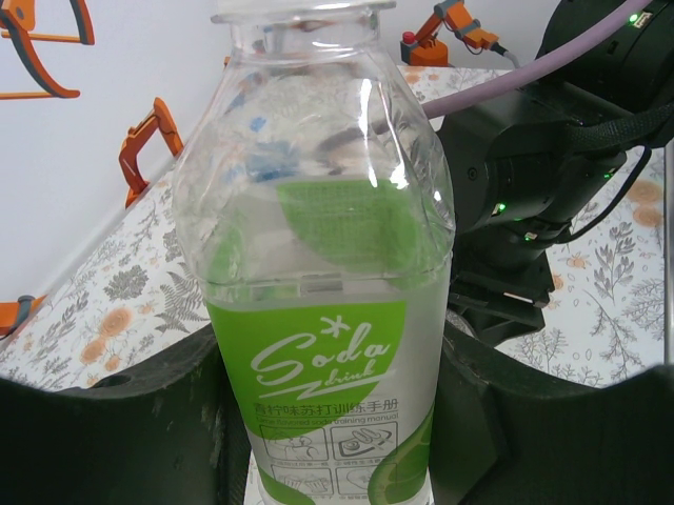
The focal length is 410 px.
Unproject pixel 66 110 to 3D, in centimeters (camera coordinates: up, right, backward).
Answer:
(20.1, -37.6, -57.7)

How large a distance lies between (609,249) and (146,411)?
0.504 m

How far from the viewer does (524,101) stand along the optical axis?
0.692 feet

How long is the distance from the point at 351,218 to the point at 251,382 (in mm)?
42

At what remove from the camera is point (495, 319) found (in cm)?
33.5

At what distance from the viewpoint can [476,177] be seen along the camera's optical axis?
20.5cm

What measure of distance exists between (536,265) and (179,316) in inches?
15.67

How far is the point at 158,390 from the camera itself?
0.068 meters

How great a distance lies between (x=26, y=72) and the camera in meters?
0.524

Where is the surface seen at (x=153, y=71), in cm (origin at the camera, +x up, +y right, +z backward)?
(30.7, -30.2, -68.7)

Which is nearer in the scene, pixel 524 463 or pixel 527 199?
pixel 524 463

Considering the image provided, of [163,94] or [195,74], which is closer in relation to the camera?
[163,94]

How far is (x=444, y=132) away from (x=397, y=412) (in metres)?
0.164

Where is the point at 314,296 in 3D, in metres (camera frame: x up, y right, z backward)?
(-0.008, -0.003, -0.075)

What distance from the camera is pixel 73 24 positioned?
0.562 m

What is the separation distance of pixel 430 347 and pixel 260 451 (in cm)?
5.1

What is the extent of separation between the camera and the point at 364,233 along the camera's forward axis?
0.074m

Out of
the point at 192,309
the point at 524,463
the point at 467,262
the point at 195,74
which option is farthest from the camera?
the point at 195,74

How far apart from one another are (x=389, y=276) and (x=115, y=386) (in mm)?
52

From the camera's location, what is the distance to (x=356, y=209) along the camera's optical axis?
7.3cm

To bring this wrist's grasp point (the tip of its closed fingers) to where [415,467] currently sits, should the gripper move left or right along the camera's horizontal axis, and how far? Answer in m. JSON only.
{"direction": "right", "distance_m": 0.020}

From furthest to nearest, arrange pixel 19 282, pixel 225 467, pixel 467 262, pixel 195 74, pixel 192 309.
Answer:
pixel 195 74
pixel 19 282
pixel 192 309
pixel 467 262
pixel 225 467

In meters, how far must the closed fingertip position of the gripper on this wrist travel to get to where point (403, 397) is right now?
0.063

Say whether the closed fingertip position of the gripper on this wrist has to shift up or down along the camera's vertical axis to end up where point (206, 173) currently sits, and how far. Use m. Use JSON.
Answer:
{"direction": "up", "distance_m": 0.034}

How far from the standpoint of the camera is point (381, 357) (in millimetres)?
82

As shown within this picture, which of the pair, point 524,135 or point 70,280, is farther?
point 70,280

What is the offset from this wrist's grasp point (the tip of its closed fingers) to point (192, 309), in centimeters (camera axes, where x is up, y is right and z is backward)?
(-5.1, -17.4, -35.6)
